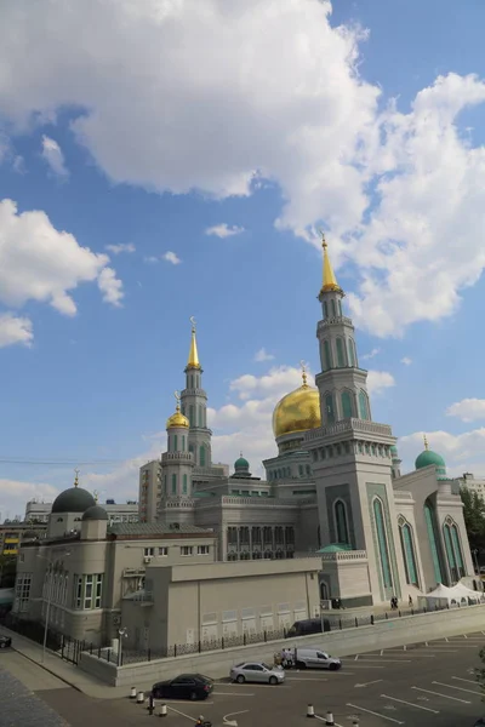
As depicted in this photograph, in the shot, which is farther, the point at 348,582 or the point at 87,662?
the point at 348,582

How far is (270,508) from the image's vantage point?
57188mm

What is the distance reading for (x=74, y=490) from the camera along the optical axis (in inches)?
2080

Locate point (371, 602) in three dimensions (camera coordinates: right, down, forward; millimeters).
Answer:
(10303, 19106, 40844)

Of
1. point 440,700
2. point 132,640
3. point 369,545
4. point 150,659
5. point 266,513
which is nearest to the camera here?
point 440,700

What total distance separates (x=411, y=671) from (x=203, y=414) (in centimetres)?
4902

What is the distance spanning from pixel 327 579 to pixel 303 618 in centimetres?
759

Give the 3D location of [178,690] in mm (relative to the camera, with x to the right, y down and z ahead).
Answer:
(-2707, 13894, 21766)

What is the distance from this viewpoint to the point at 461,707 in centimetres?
1948

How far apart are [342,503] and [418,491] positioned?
10.0 meters

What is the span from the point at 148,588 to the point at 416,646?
17.0 m

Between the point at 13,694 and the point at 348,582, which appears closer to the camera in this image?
the point at 13,694

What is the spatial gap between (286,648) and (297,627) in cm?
293

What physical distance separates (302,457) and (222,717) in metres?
49.9

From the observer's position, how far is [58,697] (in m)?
23.1

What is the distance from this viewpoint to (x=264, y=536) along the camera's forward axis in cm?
5619

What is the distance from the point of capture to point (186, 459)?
61.1 m

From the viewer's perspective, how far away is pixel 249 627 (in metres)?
30.5

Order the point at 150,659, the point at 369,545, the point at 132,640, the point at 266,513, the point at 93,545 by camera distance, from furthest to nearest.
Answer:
the point at 266,513 > the point at 369,545 > the point at 93,545 > the point at 132,640 > the point at 150,659

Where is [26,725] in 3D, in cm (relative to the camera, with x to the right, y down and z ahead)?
(-809, 1352, 1912)

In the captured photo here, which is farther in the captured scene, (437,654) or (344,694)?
(437,654)

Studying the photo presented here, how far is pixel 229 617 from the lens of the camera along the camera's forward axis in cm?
2994

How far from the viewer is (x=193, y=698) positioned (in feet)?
70.9
